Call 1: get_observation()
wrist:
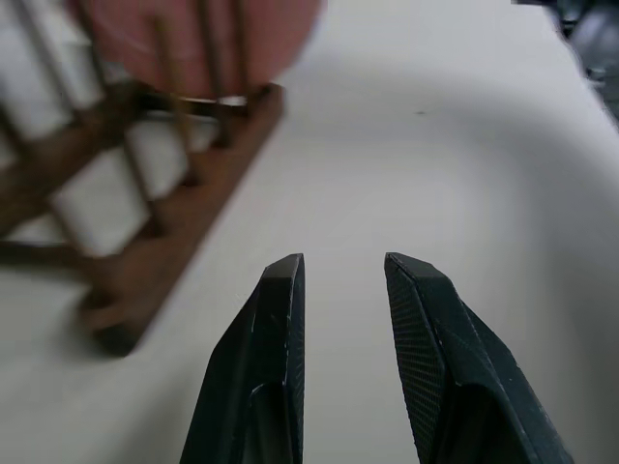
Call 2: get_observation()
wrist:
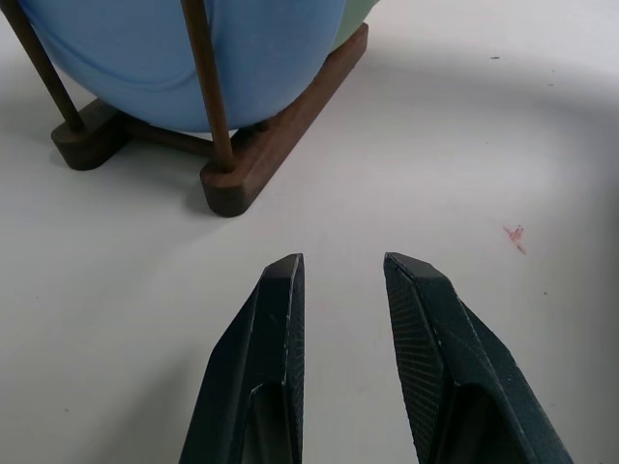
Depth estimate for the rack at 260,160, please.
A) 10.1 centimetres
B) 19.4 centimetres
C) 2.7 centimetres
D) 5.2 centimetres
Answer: B
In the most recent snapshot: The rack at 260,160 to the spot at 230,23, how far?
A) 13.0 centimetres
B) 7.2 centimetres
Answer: B
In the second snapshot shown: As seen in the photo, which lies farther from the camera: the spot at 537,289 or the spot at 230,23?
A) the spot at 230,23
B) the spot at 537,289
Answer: B
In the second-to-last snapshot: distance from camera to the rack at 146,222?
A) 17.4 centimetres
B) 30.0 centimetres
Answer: A
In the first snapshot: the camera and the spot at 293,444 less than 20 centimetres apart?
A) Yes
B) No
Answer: A
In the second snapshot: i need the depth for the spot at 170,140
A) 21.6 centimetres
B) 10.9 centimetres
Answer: A
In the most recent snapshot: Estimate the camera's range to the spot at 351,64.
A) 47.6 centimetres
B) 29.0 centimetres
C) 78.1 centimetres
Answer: B
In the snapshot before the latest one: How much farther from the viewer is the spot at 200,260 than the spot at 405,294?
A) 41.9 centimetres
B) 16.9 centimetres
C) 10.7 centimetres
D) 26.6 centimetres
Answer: C
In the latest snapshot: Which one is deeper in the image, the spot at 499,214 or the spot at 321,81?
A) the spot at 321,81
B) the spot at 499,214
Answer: A
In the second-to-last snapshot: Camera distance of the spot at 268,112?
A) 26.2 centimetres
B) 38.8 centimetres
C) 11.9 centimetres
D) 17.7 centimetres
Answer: A
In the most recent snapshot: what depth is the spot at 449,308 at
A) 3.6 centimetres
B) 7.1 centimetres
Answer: B
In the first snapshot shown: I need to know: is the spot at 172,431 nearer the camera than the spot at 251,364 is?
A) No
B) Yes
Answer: A
